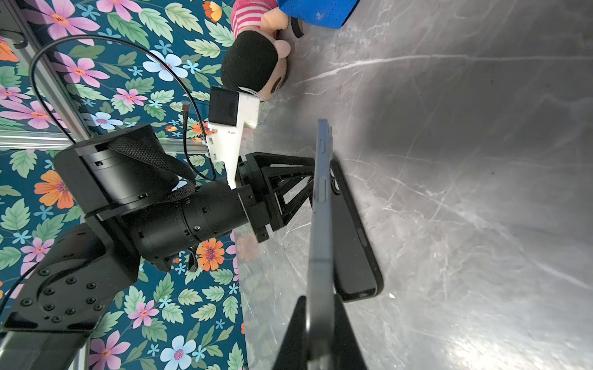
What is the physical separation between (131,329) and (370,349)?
74.1 cm

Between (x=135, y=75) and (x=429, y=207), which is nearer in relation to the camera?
(x=429, y=207)

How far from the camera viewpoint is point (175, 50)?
1.680 feet

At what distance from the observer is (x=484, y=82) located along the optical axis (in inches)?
4.96

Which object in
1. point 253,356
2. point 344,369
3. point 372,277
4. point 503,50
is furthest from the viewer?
point 253,356

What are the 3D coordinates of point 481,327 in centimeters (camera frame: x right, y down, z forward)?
(12.1, 8.7, 13.6)

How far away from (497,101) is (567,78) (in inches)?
1.11

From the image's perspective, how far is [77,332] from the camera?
200 mm

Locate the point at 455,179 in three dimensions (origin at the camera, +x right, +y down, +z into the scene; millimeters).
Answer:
(111, -4, 144)

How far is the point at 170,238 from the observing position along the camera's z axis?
22.2 centimetres

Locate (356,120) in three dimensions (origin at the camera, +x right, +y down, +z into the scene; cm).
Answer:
(6.4, -6.3, 22.6)

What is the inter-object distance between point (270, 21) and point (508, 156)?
0.37m

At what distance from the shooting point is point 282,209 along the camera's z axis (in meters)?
0.25

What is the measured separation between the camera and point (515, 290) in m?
0.12

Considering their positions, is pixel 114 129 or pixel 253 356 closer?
pixel 253 356

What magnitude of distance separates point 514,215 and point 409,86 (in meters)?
0.11

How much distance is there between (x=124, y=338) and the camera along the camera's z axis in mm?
675

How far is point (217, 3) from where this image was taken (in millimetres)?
430

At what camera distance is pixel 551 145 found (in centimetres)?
10.2

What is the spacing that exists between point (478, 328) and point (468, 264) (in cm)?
3.9

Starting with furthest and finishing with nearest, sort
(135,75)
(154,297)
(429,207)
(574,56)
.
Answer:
(154,297) → (135,75) → (429,207) → (574,56)

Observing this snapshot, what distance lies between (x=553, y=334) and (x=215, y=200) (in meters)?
0.26

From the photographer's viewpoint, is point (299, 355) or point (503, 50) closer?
point (299, 355)
